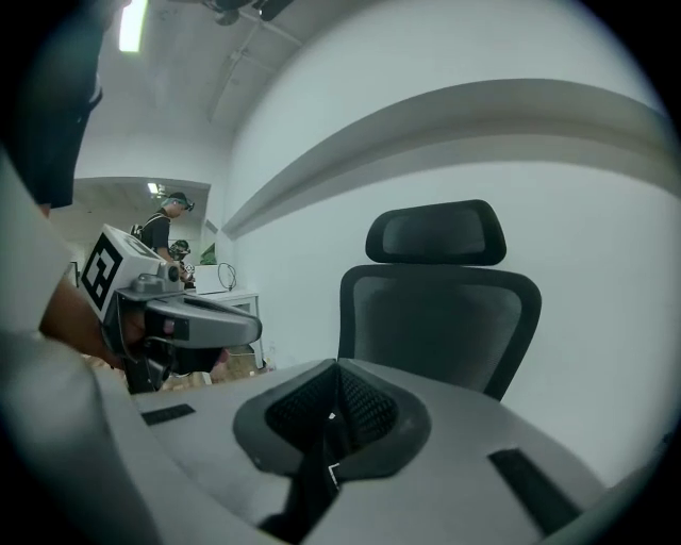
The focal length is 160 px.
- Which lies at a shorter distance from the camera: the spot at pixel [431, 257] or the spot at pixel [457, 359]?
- the spot at pixel [457, 359]
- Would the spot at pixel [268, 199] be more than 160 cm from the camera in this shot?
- no
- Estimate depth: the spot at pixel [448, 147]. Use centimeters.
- 35.2 cm
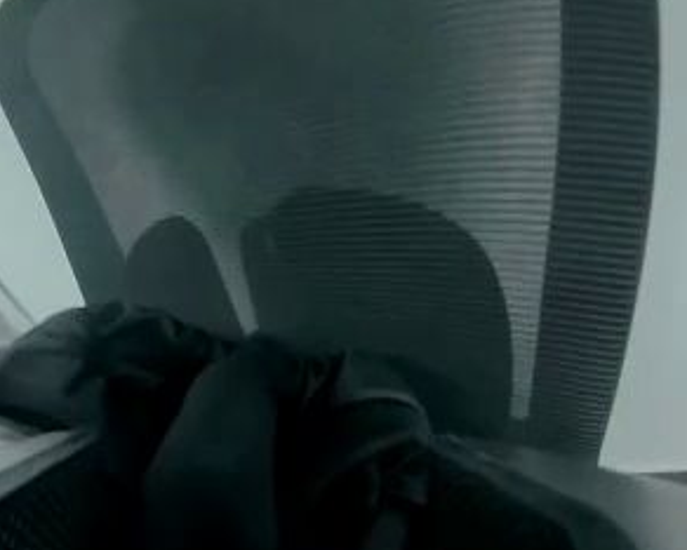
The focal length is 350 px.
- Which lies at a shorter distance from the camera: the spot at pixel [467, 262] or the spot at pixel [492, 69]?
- the spot at pixel [492, 69]
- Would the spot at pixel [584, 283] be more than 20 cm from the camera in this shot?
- no
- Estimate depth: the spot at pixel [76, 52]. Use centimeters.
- 21.7 cm
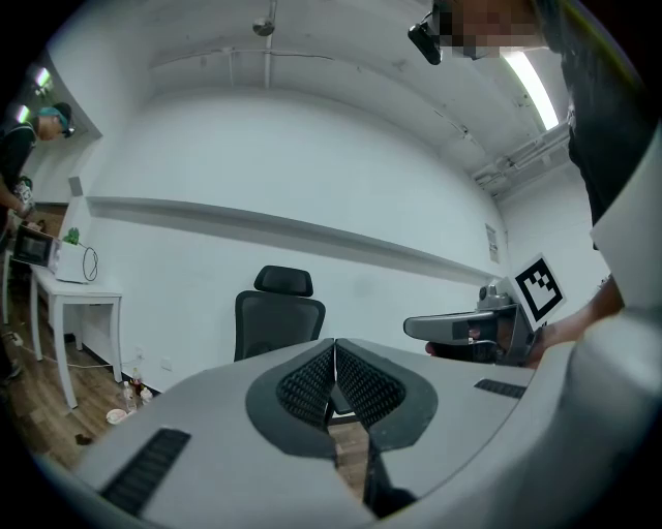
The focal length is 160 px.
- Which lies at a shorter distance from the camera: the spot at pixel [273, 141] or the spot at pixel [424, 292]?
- the spot at pixel [273, 141]
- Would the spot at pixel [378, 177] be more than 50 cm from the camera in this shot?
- yes
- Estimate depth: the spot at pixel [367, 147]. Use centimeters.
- 120.2 cm
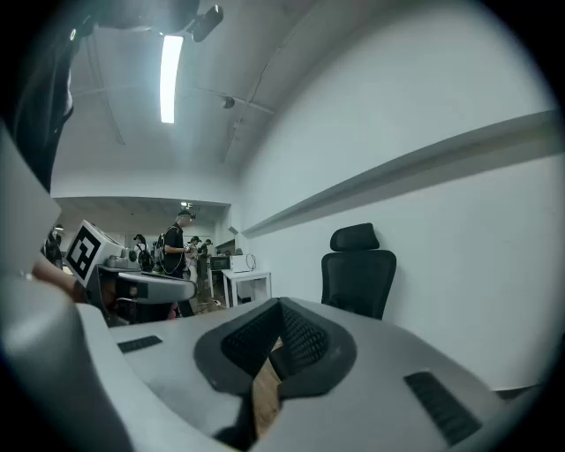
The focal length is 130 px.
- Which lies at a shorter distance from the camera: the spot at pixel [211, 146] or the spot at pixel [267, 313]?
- the spot at pixel [267, 313]
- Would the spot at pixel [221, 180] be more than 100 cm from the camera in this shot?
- yes
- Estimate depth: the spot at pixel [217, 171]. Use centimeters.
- 267.0 cm
